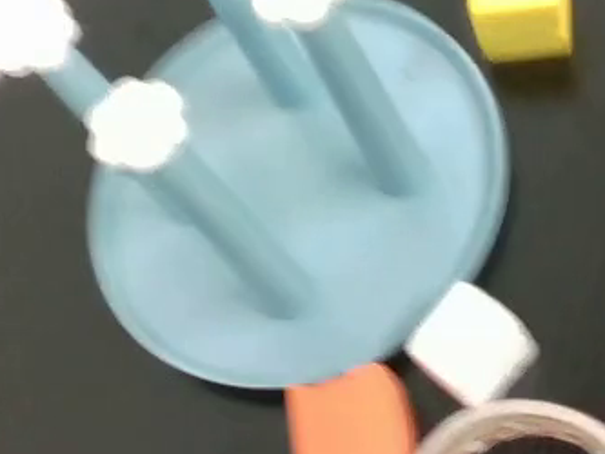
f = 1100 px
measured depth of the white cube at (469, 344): 0.397 m
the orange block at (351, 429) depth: 0.391 m
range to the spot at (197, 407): 0.449 m
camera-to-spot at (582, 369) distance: 0.406 m
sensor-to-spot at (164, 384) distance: 0.460 m
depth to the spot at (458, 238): 0.451 m
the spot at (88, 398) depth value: 0.466 m
